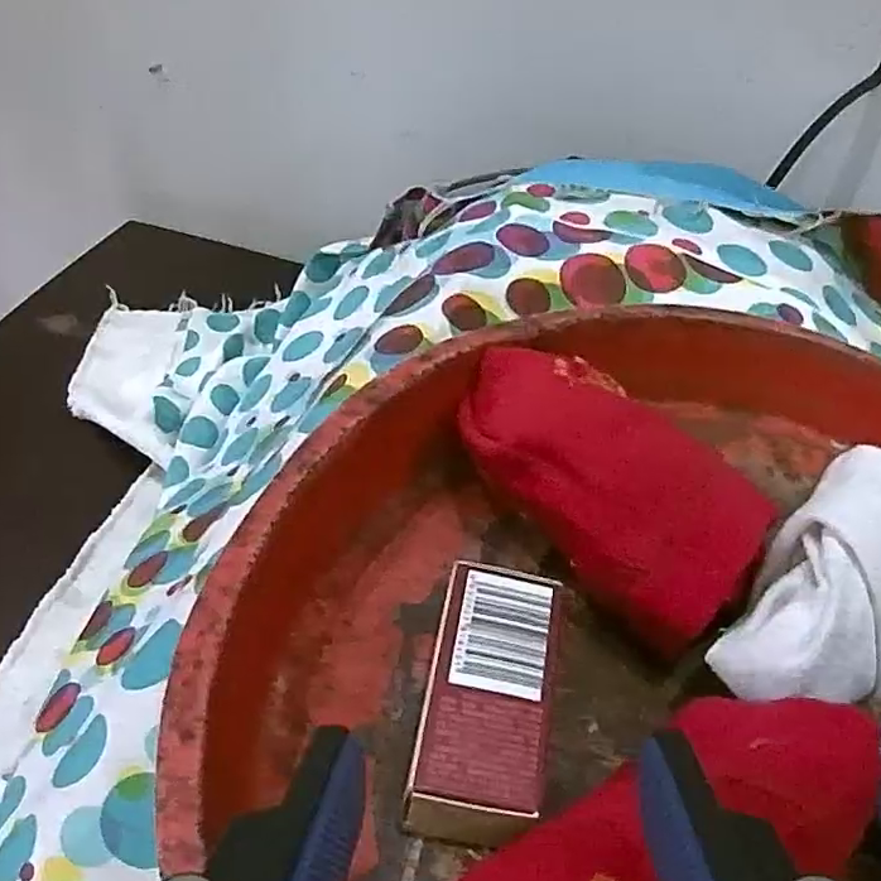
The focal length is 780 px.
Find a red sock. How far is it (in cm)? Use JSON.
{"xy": [663, 529], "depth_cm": 19.3}
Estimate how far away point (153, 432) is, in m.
0.404
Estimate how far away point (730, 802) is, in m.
0.136
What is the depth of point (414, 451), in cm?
23.3
